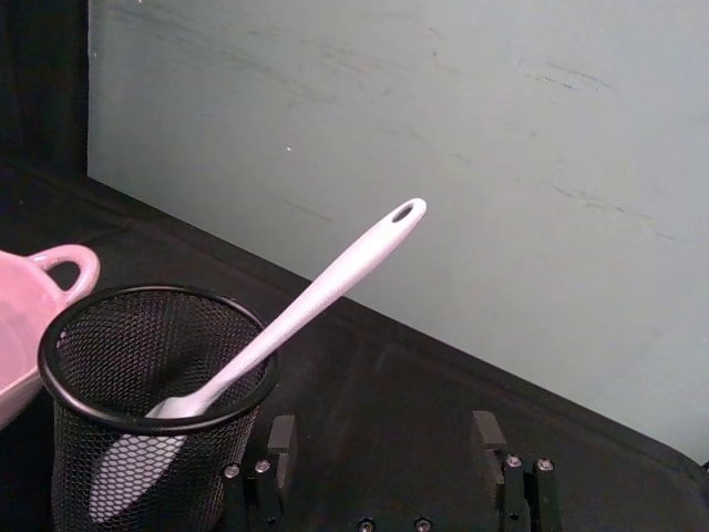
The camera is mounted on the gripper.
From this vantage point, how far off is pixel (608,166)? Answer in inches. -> Approximately 23.8 inches.
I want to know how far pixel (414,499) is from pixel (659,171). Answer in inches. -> roughly 22.1 inches
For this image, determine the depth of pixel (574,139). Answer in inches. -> Its depth is about 23.8 inches.
